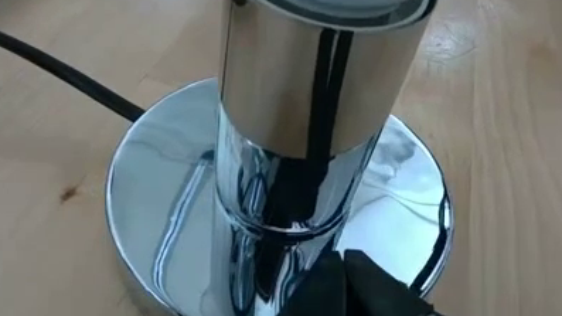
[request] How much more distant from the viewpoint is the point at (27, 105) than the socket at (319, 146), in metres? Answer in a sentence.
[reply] The additional distance from the camera to the point at (27, 105), beyond the socket at (319, 146), is 0.14 m.
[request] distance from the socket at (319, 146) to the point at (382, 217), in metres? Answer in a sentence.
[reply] The Euclidean distance from the socket at (319, 146) to the point at (382, 217) measures 0.05 m.
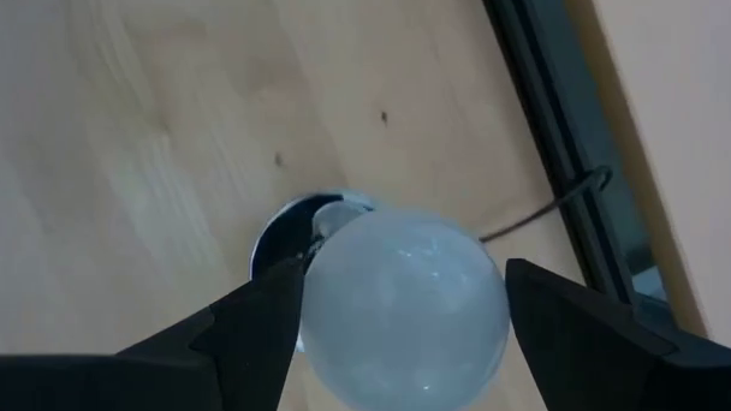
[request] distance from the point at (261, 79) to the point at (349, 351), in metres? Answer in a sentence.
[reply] The Euclidean distance from the point at (261, 79) to the point at (349, 351) measures 0.18 m.
